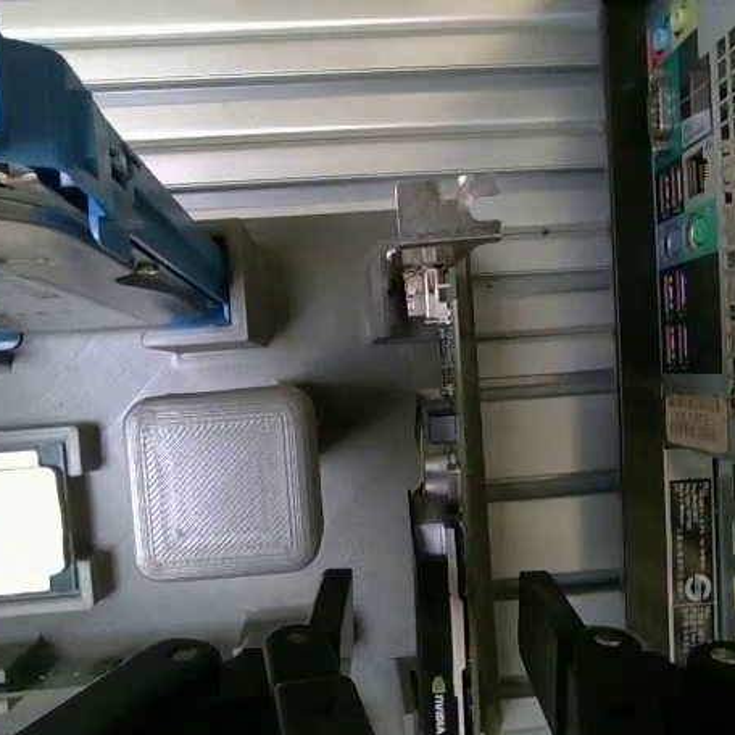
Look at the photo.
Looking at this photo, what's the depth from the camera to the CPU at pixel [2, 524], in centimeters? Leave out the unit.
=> 21.4
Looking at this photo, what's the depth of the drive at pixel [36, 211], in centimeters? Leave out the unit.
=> 9.9
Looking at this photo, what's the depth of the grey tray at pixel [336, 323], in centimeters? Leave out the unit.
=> 23.6
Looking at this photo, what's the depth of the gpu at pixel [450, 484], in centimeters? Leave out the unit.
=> 16.2
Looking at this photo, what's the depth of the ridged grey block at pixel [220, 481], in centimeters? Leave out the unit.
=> 9.5
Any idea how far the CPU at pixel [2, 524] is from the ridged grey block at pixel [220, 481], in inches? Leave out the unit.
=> 6.4
